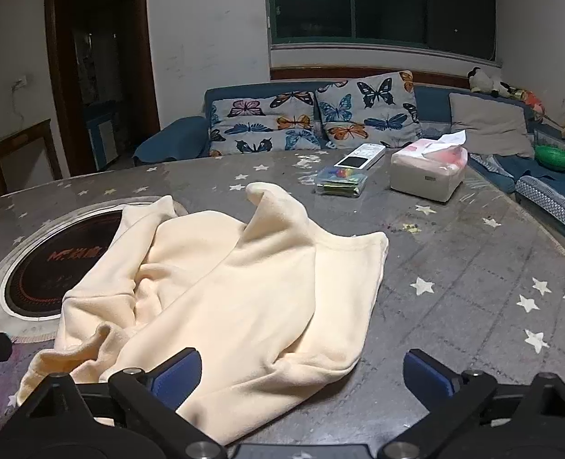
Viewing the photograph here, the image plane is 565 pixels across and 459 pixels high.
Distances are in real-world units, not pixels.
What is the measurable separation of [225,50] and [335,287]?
7.011 feet

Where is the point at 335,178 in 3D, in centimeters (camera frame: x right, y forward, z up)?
(7.2, 46.2, 7.2)

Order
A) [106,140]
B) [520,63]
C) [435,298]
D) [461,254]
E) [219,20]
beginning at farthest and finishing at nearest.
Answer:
[106,140] > [520,63] > [219,20] > [461,254] > [435,298]

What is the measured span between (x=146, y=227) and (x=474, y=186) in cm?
47.1

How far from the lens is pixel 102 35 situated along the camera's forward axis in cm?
319.5

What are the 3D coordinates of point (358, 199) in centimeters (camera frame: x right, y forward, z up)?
(9.9, 43.8, 4.1)

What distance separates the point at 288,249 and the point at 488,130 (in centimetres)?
213.3

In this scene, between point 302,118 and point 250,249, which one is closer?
point 250,249

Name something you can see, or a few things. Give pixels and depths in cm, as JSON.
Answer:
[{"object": "cream garment", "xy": [229, 287], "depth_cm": 25.3}]

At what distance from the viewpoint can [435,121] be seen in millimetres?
1978

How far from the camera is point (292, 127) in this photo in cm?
188.3

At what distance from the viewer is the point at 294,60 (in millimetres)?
2372

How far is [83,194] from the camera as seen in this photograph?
57.1 cm

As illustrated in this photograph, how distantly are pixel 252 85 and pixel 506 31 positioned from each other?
233.2 cm

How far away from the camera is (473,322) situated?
22.7 cm

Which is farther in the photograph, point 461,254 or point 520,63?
point 520,63

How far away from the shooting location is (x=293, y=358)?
18.8 centimetres

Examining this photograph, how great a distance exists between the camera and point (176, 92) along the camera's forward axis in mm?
2086
